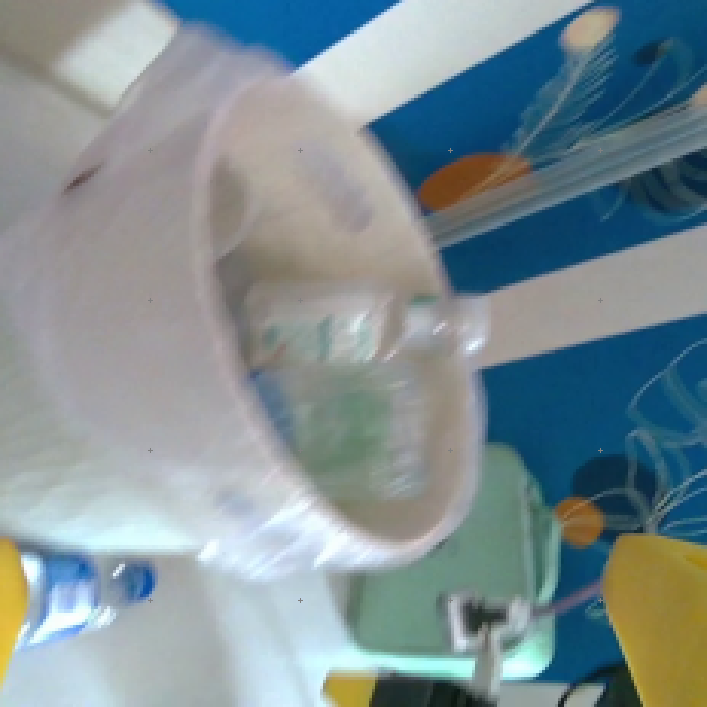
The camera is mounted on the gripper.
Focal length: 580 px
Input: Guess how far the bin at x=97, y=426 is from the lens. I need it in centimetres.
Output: Estimated at 24.7 centimeters.
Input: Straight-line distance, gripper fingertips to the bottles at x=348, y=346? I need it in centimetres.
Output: Around 28.8 centimeters, I'd say.
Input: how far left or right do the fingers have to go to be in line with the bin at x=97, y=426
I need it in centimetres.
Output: 9.1 centimeters left, approximately.
